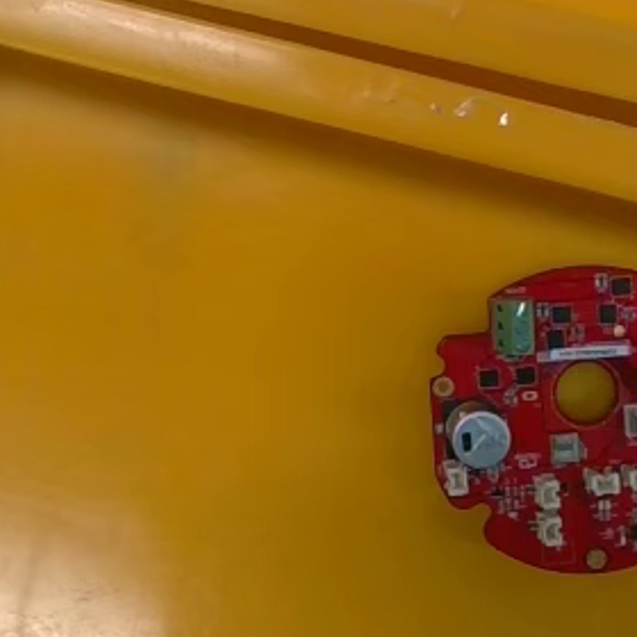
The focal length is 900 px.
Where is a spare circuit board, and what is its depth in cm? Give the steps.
Location: (583, 415)
Opposite edges: (575, 266), (599, 572)
Size in pixels = √((599 - 575)² + (572 - 266)²) = 307 px
Real size ≈ 9.1 cm
Depth = focal length · real size / size in pixels = 900 · 9.1 / 307 = 26.7 cm
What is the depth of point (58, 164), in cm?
25.6
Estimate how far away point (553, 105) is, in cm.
19.1
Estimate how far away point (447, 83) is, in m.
0.189
